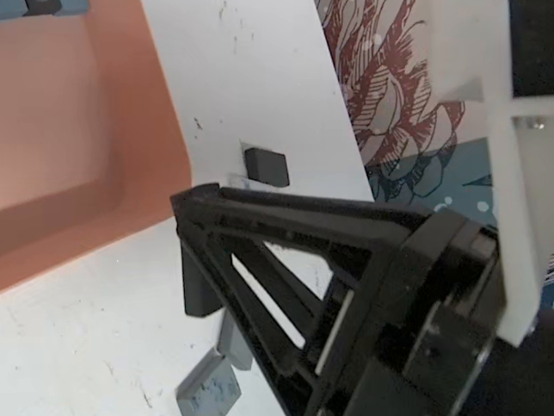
Prompt: What's the z-distance of the spot at pixel <520, 130> from the camera?
Response: ~17.4 cm

Prompt: Give an estimate of the distance between the spot at pixel <404, 407> and the spot at pixel <107, 141>.
Response: ~22.0 cm

Prompt: Would you say the spot at pixel <404, 407> lies more than 9 cm from where the camera is? (yes/no)
Response: yes

